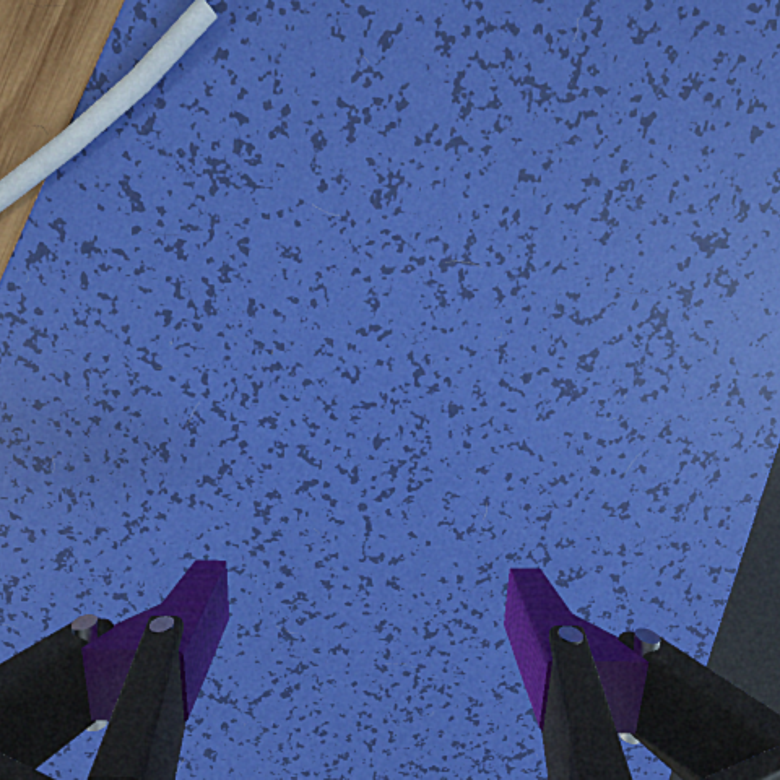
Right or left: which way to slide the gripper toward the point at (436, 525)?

right

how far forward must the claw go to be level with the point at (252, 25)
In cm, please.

7.4

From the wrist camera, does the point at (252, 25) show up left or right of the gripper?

left

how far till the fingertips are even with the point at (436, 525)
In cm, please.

7.2

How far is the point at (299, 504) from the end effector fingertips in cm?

7.8

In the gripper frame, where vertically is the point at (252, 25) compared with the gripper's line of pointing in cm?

15.1 up

